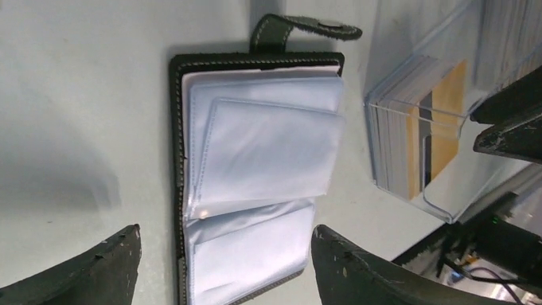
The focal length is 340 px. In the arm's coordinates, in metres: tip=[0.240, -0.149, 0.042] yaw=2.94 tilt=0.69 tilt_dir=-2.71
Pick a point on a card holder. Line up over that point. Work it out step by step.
Card holder: pixel (205, 70)
Spot straight below the gripper: (196, 208)
Error right in the picture ≈ 0.009 m
Error up in the picture ≈ 0.064 m
Picture right, in the arm's axes = (cos(yaw), sin(yaw)) = (cos(2.94), sin(2.94)) = (-0.980, 0.200)
Picture up, in the arm's axes = (-sin(yaw), cos(yaw)) = (-0.200, -0.980)
Move = error right * picture right + error up * picture up = 0.009 * (-0.980, 0.200) + 0.064 * (-0.200, -0.980) = (-0.022, -0.061) m
Target = tip + move = (0.240, -0.149) + (-0.022, -0.061) = (0.218, -0.210) m
Length of the move = sqrt((-0.022)^2 + (-0.061)^2) = 0.065 m
Already lined up (within 0.02 m)? 0.065 >= 0.02, so no
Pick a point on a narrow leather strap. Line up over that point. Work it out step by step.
Narrow leather strap: pixel (275, 26)
Spot straight below the gripper: (196, 208)
Error right in the picture ≈ 0.047 m
Error up in the picture ≈ 0.081 m
Picture right, in the arm's axes = (cos(yaw), sin(yaw)) = (cos(2.94), sin(2.94)) = (-0.980, 0.200)
Picture up, in the arm's axes = (-sin(yaw), cos(yaw)) = (-0.200, -0.980)
Move = error right * picture right + error up * picture up = 0.047 * (-0.980, 0.200) + 0.081 * (-0.200, -0.980) = (-0.062, -0.070) m
Target = tip + move = (0.240, -0.149) + (-0.062, -0.070) = (0.178, -0.219) m
Length of the move = sqrt((-0.062)^2 + (-0.070)^2) = 0.094 m
Already lined up (within 0.02 m)? 0.094 >= 0.02, so no
